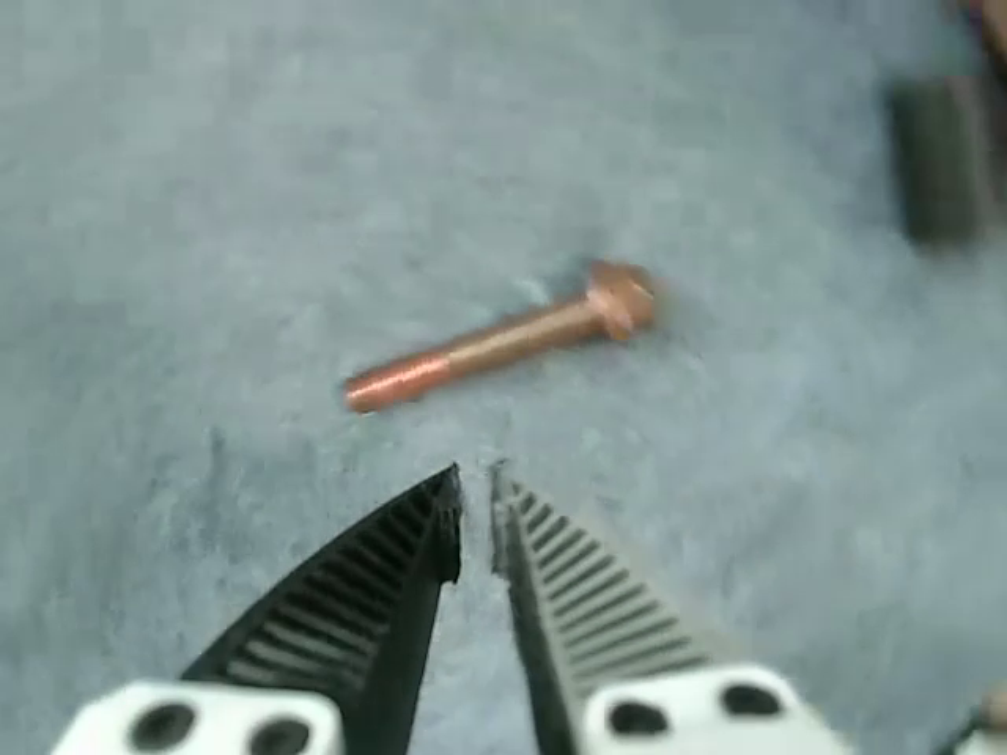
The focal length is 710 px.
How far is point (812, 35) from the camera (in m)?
0.140
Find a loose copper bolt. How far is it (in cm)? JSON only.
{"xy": [504, 338], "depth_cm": 16.5}
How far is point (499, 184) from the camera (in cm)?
15.7
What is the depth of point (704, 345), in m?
0.163
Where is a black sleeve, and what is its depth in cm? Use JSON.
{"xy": [944, 156], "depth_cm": 13.3}
